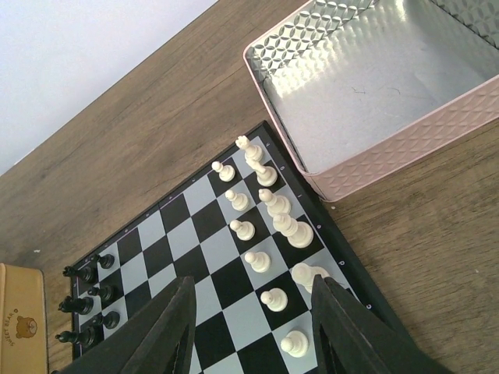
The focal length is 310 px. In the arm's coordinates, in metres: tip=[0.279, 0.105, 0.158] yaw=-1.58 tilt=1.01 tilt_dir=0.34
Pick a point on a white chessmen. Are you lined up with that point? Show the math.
White chessmen: at (277, 204)
Where the gripper would land, going straight down: (355, 323)
Gap right in the picture: about -0.038 m
Gap up in the picture: about 0.085 m
Picture right, in the arm's axes = (cos(yaw), sin(yaw)) = (cos(-1.58), sin(-1.58)) = (-0.009, -1.000)
Picture up, in the arm's axes = (-sin(yaw), cos(yaw)) = (1.000, -0.009)
Move = gap right * picture right + gap up * picture up = -0.038 * (-0.009, -1.000) + 0.085 * (1.000, -0.009) = (0.085, 0.037) m
New position = tip + move = (0.279, 0.105) + (0.085, 0.037) = (0.364, 0.142) m
Distance to move = sqrt(0.085^2 + 0.037^2) = 0.093 m
Lined up (within 0.02 m)? 0.093 >= 0.02, so no
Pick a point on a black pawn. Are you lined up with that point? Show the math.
Black pawn: at (106, 260)
Where the gripper would land, going straight down: (355, 323)
Gap right in the picture: about -0.235 m
Gap up in the picture: about 0.065 m
Picture right, in the arm's axes = (cos(yaw), sin(yaw)) = (cos(-1.58), sin(-1.58)) = (-0.009, -1.000)
Picture up, in the arm's axes = (-sin(yaw), cos(yaw)) = (1.000, -0.009)
Move = gap right * picture right + gap up * picture up = -0.235 * (-0.009, -1.000) + 0.065 * (1.000, -0.009) = (0.067, 0.234) m
New position = tip + move = (0.279, 0.105) + (0.067, 0.234) = (0.346, 0.339) m
Distance to move = sqrt(0.067^2 + 0.234^2) = 0.243 m
Lined up (within 0.02 m)? 0.243 >= 0.02, so no
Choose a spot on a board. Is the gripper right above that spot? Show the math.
Board: at (182, 237)
Where the gripper would land, going straight down: (355, 323)
Gap right in the picture: about -0.143 m
Gap up in the picture: about 0.078 m
Picture right, in the arm's axes = (cos(yaw), sin(yaw)) = (cos(-1.58), sin(-1.58)) = (-0.009, -1.000)
Picture up, in the arm's axes = (-sin(yaw), cos(yaw)) = (1.000, -0.009)
Move = gap right * picture right + gap up * picture up = -0.143 * (-0.009, -1.000) + 0.078 * (1.000, -0.009) = (0.079, 0.142) m
New position = tip + move = (0.279, 0.105) + (0.079, 0.142) = (0.358, 0.247) m
Distance to move = sqrt(0.079^2 + 0.142^2) = 0.162 m
Lined up (within 0.02 m)? 0.162 >= 0.02, so no
